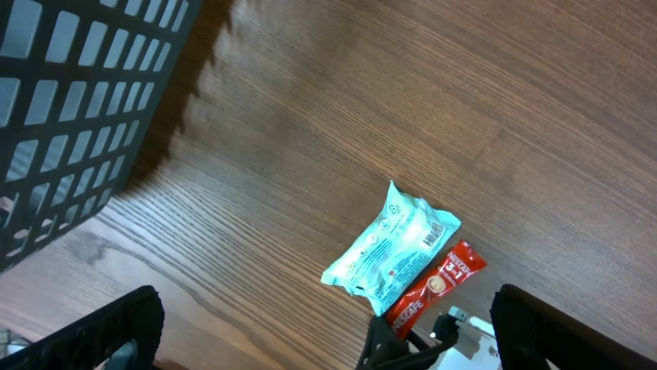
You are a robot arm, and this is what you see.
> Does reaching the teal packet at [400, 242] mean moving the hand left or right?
right
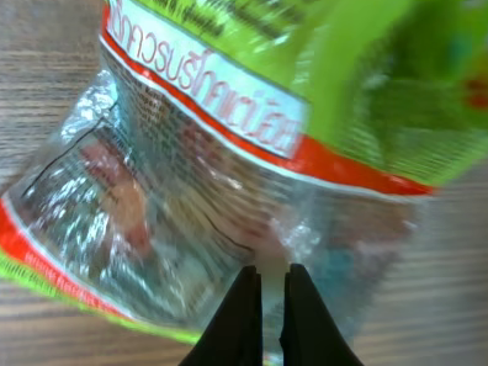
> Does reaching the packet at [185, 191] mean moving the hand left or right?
left
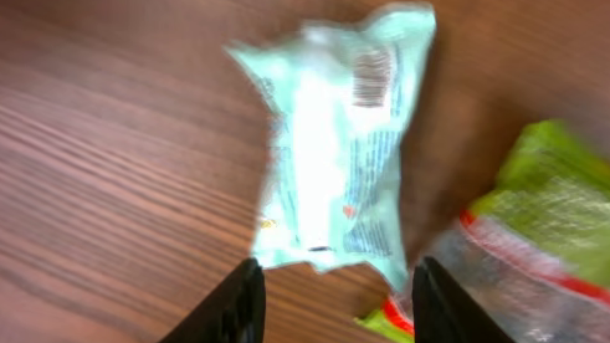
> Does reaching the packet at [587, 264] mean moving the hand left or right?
right
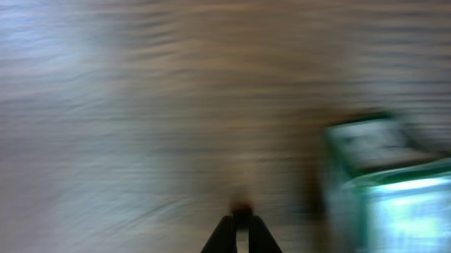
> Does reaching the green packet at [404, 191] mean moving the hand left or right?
right
